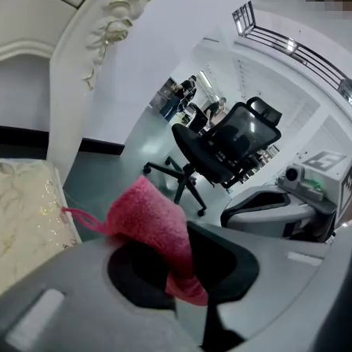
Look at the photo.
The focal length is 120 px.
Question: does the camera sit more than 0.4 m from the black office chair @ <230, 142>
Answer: yes

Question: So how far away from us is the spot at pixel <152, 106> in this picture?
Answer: 3.27 m

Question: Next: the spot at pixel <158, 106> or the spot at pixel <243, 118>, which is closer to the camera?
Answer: the spot at pixel <243, 118>

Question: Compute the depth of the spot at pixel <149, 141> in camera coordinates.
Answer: 1.44 m

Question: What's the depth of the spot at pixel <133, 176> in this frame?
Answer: 0.84 m

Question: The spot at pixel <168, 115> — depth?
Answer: 3.22 m

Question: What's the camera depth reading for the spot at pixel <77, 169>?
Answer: 0.55 m

